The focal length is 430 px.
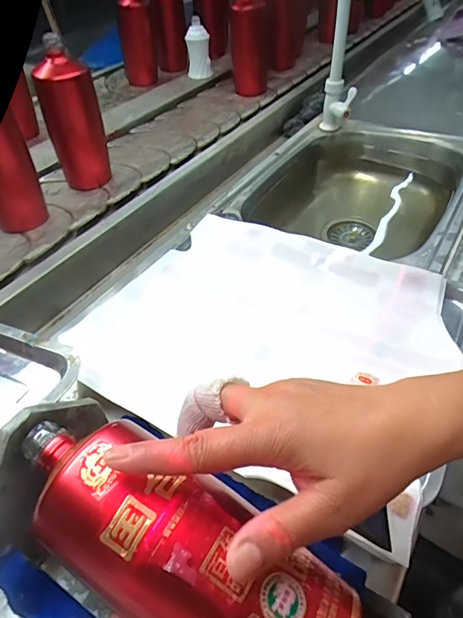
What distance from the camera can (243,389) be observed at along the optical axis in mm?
257

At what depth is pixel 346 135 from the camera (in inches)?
35.66

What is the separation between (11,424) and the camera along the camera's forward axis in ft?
0.87

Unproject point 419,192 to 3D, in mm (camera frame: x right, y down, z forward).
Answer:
(337, -210, 775)

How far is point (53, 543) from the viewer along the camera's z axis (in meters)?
0.23

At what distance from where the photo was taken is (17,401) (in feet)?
1.24

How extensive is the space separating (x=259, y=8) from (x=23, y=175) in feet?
2.29

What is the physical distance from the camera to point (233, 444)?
218mm

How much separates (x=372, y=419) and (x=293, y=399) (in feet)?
0.14

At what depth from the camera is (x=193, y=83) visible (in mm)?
1123

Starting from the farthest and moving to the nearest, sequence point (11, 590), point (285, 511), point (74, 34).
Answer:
point (74, 34) → point (11, 590) → point (285, 511)

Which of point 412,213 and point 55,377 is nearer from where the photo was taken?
point 55,377

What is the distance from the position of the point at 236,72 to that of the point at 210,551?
1064 millimetres

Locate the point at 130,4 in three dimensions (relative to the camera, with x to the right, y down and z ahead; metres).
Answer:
(-0.250, -0.757, 1.072)

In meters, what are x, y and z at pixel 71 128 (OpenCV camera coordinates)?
(-0.245, -0.276, 0.658)

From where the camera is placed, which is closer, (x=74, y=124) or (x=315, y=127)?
(x=74, y=124)

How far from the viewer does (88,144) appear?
67.6 cm

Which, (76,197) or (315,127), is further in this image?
(315,127)

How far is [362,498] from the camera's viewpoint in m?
0.21

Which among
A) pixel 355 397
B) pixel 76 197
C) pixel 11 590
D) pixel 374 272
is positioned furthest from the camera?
pixel 76 197

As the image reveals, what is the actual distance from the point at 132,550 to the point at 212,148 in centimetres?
73.8

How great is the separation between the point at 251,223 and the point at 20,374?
0.34 metres

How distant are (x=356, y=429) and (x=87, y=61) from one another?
4.650ft
